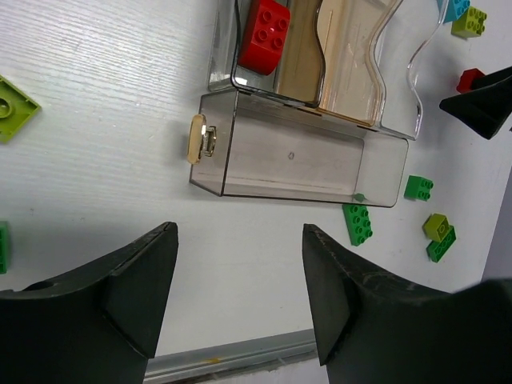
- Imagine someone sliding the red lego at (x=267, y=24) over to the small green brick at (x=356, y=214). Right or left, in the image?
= right
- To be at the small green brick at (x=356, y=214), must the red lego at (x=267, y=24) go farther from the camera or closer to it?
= farther
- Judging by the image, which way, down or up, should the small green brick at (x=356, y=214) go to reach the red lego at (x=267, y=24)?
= up
